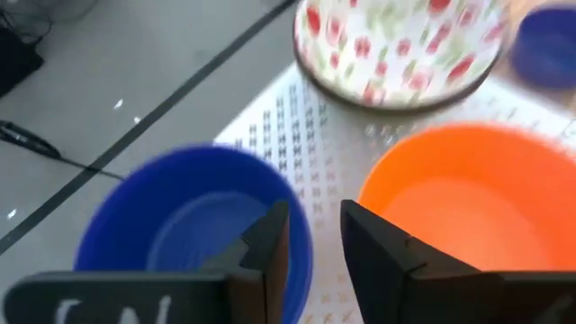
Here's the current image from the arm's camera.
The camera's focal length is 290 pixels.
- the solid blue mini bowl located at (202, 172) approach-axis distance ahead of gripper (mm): 65
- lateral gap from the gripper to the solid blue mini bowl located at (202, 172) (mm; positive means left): 62
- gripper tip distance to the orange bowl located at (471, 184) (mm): 117
